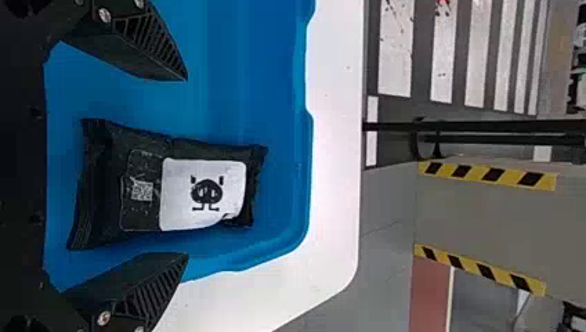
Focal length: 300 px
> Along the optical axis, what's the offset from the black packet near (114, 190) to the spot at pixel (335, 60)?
Around 189 millimetres, I think.
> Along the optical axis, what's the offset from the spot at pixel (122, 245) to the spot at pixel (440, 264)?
Around 2078 millimetres, I think.
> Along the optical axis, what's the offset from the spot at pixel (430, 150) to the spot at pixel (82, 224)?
Around -2069 millimetres, I think.
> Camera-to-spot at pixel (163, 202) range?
Close to 217 millimetres.
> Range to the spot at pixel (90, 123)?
The depth is 202 millimetres.
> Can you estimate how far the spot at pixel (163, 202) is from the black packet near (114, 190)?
Estimated: 33 millimetres.
